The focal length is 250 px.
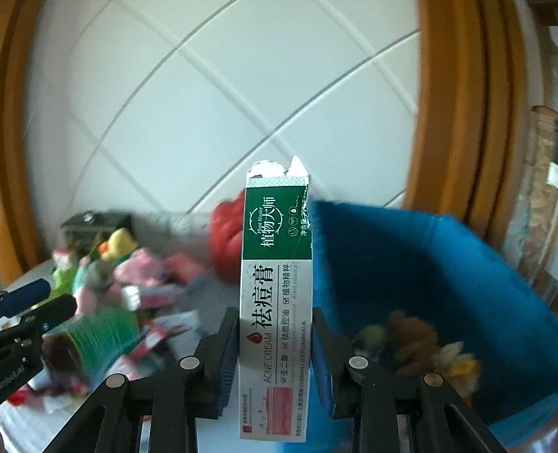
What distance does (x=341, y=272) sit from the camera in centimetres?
65.7

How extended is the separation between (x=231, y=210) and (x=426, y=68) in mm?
712

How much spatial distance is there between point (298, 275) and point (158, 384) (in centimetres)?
7.0

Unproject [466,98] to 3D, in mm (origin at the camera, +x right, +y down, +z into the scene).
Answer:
(546, -388, 523)

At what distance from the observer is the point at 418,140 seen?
640 millimetres

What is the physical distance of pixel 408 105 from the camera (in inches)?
26.73

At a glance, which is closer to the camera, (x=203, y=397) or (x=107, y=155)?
(x=203, y=397)

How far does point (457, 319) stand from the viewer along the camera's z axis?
437 mm

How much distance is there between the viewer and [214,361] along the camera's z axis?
0.074 meters

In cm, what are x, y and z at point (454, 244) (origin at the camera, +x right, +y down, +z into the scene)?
(42.7, 3.4, 51.1)

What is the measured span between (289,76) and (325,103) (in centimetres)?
13.3

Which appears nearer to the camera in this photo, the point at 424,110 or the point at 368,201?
the point at 424,110

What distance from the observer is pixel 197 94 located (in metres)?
0.659

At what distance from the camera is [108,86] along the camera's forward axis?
0.609 metres

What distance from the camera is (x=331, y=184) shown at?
778mm

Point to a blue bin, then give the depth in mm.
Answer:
(464, 276), 452 mm

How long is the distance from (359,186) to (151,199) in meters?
0.682

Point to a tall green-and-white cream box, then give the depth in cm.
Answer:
(275,305), 10.4 cm
